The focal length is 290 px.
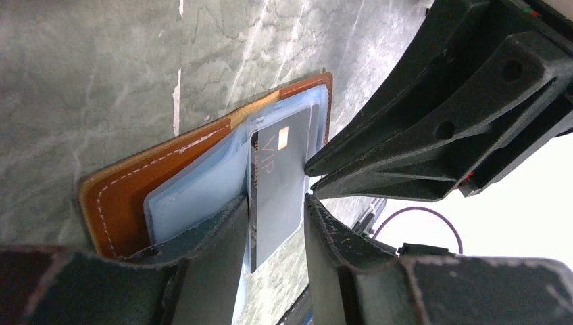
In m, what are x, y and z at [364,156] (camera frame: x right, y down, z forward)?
(0.042, -0.004, 0.156)

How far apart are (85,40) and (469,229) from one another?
0.762 meters

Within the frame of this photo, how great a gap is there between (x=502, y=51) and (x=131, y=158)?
0.450 ft

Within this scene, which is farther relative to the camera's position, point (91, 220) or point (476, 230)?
point (476, 230)

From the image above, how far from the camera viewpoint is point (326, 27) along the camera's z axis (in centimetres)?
17.9

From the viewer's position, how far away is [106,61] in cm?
7.6

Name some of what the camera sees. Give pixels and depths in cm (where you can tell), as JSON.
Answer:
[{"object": "table", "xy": [81, 81], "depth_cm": 7.2}, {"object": "clear sleeves", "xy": [196, 193]}, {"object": "dark grey VIP card", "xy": [277, 183], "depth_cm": 16.1}, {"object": "card holder", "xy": [121, 196], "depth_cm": 8.9}]

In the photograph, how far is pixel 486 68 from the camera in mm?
114

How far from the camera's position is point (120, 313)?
43 millimetres

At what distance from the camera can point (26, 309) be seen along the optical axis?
3.0cm

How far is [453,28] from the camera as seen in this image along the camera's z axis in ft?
0.421

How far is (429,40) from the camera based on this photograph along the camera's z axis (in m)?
0.138

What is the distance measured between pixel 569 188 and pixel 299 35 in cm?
66.7

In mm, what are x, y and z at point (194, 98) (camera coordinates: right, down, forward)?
(-33, -24, 106)

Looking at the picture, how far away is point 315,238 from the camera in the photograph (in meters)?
0.095

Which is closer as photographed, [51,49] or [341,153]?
[51,49]

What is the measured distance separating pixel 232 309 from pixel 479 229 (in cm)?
69.5

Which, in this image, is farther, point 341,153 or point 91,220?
point 341,153
